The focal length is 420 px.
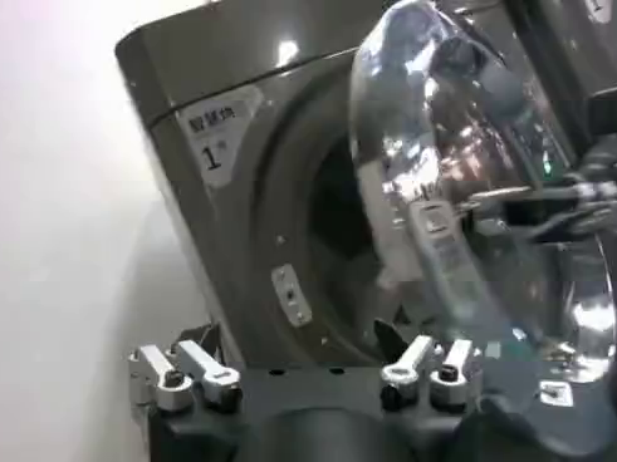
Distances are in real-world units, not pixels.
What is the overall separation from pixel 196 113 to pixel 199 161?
0.227 ft

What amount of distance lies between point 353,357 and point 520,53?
66.3cm

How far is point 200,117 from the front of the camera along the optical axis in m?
0.579

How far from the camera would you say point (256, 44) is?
0.611m

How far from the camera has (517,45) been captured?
0.819 meters

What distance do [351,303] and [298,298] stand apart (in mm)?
82

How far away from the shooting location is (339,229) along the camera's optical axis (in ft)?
2.081

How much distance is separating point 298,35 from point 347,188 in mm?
245

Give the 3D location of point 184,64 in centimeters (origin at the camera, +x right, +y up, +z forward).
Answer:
(-17.9, 23.9, 58.2)

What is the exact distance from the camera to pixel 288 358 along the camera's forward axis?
0.574 m

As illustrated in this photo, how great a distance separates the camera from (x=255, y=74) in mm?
604

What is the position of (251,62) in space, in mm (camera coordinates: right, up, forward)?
(-84, 249, 605)

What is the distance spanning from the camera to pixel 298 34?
631 mm

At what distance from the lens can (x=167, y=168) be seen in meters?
0.589

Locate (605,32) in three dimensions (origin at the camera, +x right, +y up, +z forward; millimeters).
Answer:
(561, 378, 826)

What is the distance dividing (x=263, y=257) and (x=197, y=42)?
0.328 meters

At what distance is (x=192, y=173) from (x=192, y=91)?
0.120 metres

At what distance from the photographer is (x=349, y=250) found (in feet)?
2.082
